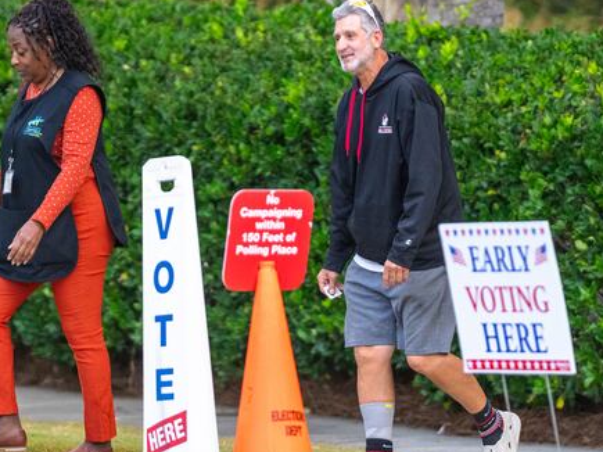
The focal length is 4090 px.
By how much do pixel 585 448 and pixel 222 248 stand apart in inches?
142

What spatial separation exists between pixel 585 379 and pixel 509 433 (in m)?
2.69

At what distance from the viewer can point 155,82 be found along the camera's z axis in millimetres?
23214

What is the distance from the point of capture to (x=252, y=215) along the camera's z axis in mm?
17015

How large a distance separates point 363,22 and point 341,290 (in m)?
1.29

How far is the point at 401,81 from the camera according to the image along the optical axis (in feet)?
53.6

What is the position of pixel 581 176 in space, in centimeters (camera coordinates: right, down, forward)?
(131, -23, 1920)

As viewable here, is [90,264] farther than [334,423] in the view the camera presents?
No

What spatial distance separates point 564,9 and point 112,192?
27469mm

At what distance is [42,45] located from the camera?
17758 millimetres

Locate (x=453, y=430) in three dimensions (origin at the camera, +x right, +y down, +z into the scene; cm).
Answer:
(79, 105, 2110)

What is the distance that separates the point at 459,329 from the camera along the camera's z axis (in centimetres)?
1597

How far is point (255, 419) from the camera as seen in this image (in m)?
16.7

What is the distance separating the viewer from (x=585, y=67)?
66.3 ft

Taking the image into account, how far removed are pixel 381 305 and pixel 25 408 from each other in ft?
24.0

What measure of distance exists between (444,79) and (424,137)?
15.1ft

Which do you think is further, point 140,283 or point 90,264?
point 140,283

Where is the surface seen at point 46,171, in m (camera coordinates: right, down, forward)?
(-1.10, -0.24, 17.65)

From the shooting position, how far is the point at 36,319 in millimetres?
24926

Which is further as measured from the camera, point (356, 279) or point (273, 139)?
point (273, 139)

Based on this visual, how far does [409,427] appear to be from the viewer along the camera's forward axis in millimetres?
21489
